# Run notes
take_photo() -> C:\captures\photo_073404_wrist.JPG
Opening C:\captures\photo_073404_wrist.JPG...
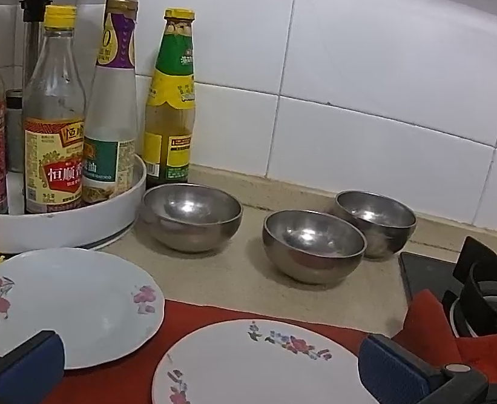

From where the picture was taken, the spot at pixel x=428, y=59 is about 58 centimetres away.
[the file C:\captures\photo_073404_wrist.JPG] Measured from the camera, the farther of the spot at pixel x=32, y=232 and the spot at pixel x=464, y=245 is the spot at pixel x=464, y=245.
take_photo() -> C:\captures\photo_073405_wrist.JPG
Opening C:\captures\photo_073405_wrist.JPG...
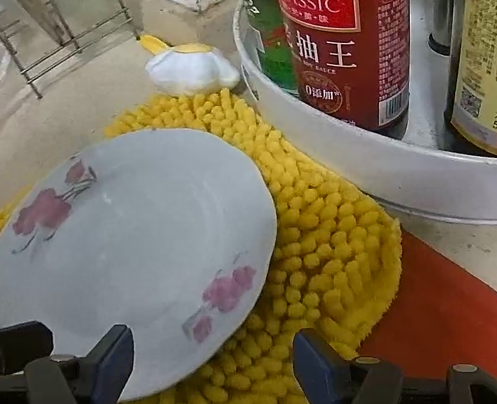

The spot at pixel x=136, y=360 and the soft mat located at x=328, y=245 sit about 11 centimetres from each other.
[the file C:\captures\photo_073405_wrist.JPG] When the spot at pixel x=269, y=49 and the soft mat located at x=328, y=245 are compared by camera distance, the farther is the spot at pixel x=269, y=49.
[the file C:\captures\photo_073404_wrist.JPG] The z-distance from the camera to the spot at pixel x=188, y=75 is 58 centimetres.
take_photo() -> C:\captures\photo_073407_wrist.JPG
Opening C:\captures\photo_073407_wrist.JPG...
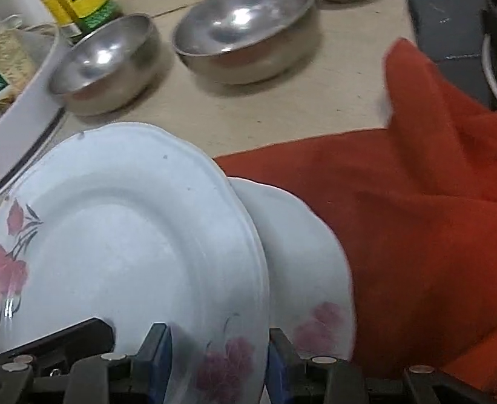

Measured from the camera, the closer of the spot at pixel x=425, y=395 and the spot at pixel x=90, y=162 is the spot at pixel x=425, y=395.
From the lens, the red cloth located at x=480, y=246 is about 17 centimetres away.
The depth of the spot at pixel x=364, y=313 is 19 centimetres.
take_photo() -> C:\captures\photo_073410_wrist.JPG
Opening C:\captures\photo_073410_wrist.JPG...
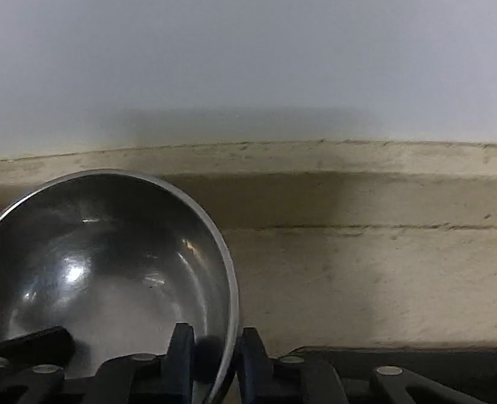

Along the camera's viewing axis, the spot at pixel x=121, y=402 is 7 centimetres out.
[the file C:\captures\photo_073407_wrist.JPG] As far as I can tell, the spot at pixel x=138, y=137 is 17 centimetres from the camera.
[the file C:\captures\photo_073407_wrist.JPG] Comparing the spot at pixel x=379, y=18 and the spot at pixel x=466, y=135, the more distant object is the spot at pixel x=379, y=18.
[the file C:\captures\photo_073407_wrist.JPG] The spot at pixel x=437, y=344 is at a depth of 17 centimetres.
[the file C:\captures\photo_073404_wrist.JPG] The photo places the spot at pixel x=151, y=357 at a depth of 35 centimetres.
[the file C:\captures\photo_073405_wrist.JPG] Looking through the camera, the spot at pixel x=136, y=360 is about 19 centimetres away.
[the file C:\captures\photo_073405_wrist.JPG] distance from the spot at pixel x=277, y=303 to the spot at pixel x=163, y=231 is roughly 8 centimetres
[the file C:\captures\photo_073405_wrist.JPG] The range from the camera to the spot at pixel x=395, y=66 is 21 centimetres.
